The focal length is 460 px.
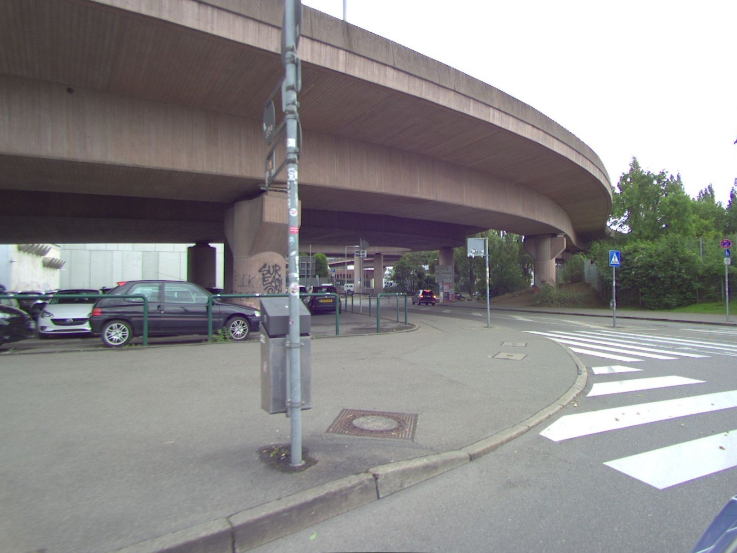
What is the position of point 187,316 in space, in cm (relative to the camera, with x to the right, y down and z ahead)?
(-391, 82, 998)

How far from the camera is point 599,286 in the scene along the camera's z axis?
127 feet

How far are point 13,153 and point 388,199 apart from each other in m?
13.7

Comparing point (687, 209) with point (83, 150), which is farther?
point (687, 209)

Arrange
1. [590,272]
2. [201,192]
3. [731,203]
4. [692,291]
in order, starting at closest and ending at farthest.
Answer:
[201,192] → [692,291] → [590,272] → [731,203]

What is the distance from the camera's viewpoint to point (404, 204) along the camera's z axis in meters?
22.7

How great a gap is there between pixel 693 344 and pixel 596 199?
104 ft

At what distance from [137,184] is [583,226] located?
60.4 metres

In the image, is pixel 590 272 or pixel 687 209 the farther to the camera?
pixel 687 209

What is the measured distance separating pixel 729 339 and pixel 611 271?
72.9 ft

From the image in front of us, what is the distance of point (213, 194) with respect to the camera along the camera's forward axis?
17554 millimetres

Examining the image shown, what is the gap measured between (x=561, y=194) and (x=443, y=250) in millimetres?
26559

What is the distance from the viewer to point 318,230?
32570 mm

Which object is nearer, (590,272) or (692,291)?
(692,291)

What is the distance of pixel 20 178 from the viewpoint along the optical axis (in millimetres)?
14062

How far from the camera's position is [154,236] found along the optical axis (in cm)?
2975

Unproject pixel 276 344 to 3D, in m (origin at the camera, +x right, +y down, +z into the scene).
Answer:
(-1.84, 1.31, 9.17)

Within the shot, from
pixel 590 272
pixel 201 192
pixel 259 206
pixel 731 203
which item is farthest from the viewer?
pixel 731 203

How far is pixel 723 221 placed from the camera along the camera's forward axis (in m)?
69.2

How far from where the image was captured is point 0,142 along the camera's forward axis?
11839 millimetres

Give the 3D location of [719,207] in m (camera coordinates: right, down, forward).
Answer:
(52.04, -9.85, 66.39)

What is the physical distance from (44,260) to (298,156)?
58.0 meters

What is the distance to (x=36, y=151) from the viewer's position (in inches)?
484
